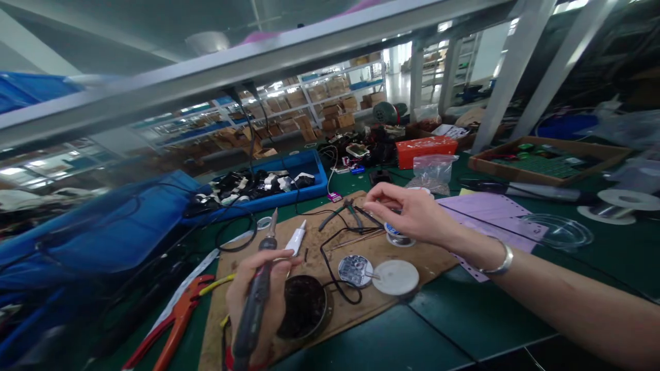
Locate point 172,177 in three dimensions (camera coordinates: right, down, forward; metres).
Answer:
(-0.587, -0.032, 0.594)

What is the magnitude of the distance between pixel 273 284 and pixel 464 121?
80.3cm

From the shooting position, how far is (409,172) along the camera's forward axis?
56.9cm

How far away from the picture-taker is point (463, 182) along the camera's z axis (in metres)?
0.437

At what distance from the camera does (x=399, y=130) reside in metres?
0.736

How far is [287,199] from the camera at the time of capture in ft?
1.680

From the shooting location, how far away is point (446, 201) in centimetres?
41.4

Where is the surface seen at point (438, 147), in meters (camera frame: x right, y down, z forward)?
(0.335, -0.149, 0.500)

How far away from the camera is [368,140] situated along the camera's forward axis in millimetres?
680

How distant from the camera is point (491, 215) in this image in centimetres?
35.5

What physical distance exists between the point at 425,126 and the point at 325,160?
0.473 meters

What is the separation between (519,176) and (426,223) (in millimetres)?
424

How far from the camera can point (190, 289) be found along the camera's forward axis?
1.213 ft

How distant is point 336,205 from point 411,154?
0.329 meters

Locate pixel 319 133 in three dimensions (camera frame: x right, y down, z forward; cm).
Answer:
(-28.4, -160.1, 380.7)

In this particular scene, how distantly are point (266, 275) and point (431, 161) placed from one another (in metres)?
0.559

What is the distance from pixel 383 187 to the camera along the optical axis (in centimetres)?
19.9

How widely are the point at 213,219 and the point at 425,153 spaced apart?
72.7 cm
